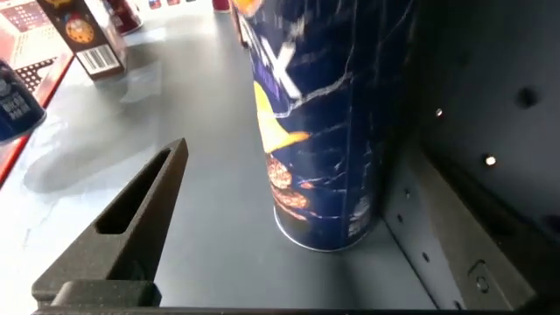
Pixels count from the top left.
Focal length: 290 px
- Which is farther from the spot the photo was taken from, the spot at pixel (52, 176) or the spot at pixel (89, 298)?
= spot at pixel (52, 176)
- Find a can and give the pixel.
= (324, 131)
